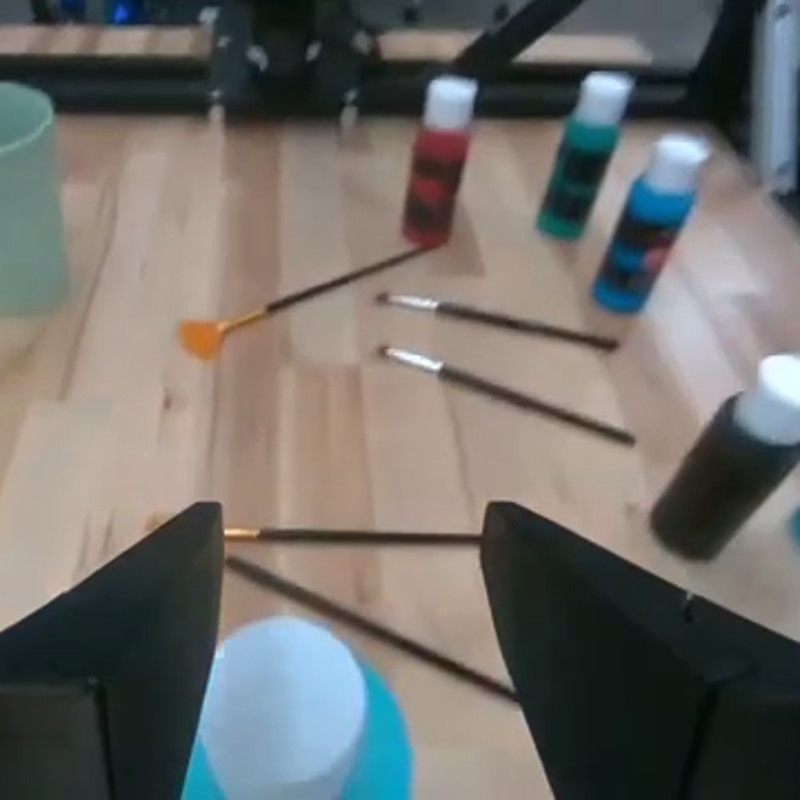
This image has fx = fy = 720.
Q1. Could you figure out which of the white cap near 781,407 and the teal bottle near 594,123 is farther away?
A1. the teal bottle

